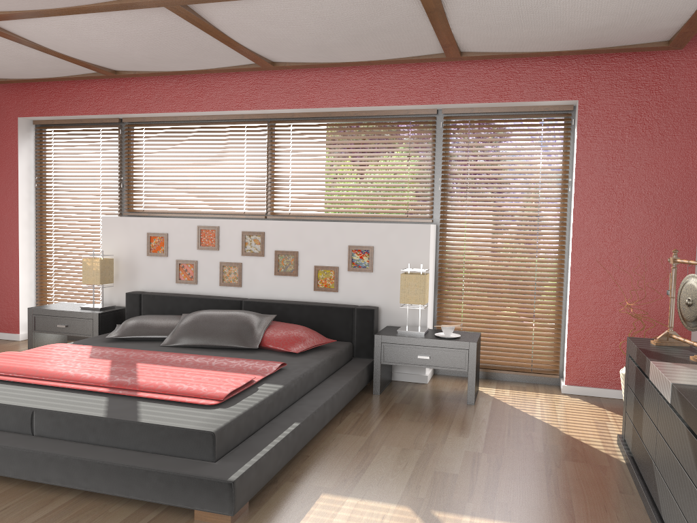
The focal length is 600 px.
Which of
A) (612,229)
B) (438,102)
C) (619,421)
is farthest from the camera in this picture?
(438,102)

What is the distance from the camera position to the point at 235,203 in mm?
5249

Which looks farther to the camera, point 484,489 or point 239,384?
point 239,384

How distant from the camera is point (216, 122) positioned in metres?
5.30

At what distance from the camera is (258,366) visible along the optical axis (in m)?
3.51

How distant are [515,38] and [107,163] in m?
3.81

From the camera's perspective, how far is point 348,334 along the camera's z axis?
4.53 m

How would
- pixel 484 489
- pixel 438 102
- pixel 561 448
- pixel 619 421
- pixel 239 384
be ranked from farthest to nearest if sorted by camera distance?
1. pixel 438 102
2. pixel 619 421
3. pixel 561 448
4. pixel 239 384
5. pixel 484 489

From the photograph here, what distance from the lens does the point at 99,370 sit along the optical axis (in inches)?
128

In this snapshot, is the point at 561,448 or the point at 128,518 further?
the point at 561,448

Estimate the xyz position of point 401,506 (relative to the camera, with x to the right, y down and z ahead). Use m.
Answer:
(0.22, 1.04, 2.55)

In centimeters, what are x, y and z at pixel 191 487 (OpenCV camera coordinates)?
(-61, 88, 236)

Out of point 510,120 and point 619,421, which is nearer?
point 619,421

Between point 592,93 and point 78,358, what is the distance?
379 centimetres

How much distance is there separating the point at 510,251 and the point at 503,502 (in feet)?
7.73

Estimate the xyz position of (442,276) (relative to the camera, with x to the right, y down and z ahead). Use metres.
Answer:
(0.74, 0.12, 4.76)

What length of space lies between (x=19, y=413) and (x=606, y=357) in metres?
3.68

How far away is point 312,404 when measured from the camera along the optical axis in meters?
3.32

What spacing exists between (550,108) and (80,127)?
13.7 ft

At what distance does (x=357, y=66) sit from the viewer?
4.69 metres

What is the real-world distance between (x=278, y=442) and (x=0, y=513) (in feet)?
3.73

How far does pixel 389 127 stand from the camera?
190 inches

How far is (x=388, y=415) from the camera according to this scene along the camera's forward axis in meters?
3.76
